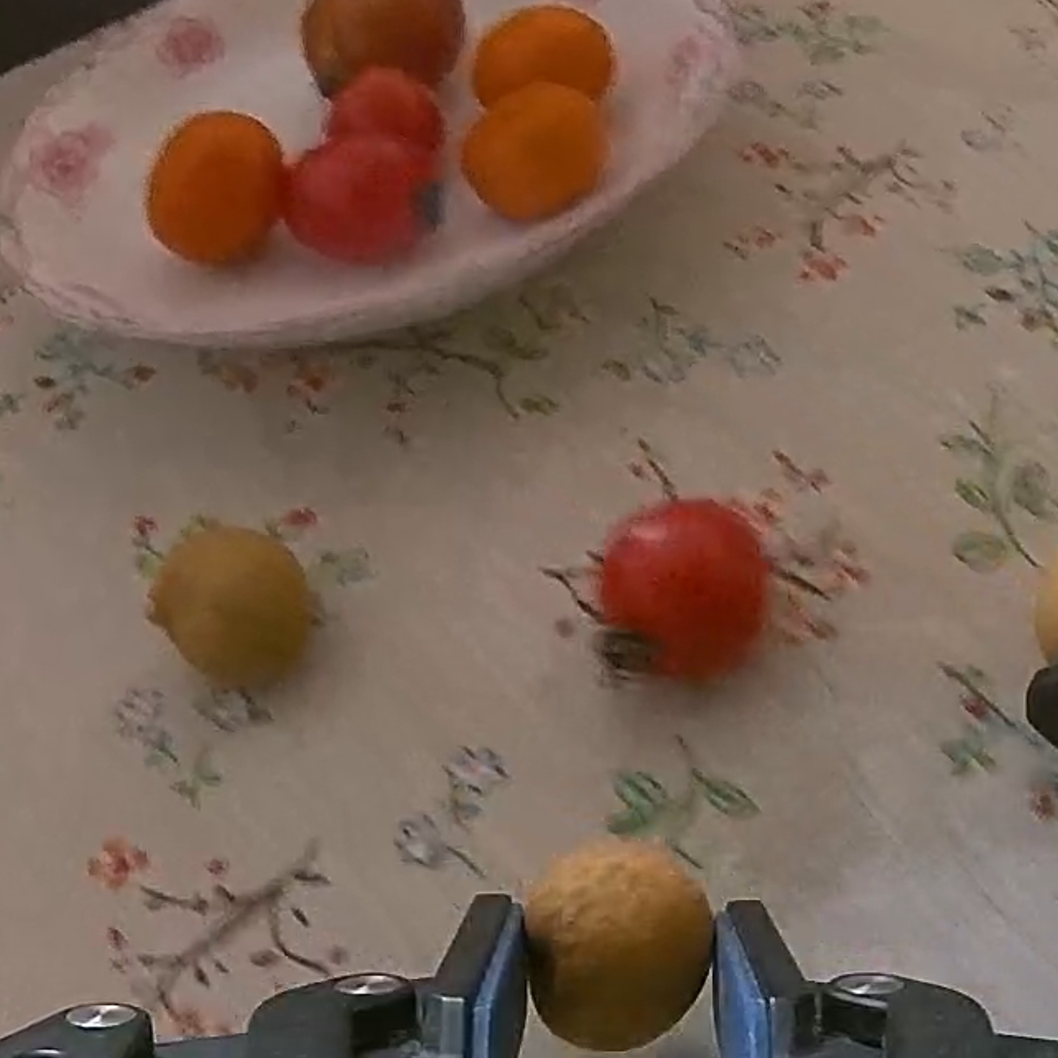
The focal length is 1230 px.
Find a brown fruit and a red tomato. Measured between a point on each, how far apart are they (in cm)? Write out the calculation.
Brown fruit: pixel (616, 918), depth: about 15.2 cm
Red tomato: pixel (680, 593), depth: about 18.9 cm
Difference in the image plane: about 4.3 cm
Depth difference = 18.9 - 15.2 = 3.7 cm
Total distance = sqrt(difference in the image plane^2 + depth difference^2) = sqrt(4.3^2 + 3.7^2) = 5.7 cm
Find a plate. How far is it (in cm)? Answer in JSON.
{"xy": [222, 43], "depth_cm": 30.9}
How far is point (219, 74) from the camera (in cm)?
30.7
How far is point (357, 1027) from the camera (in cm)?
10.9
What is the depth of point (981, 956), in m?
0.175
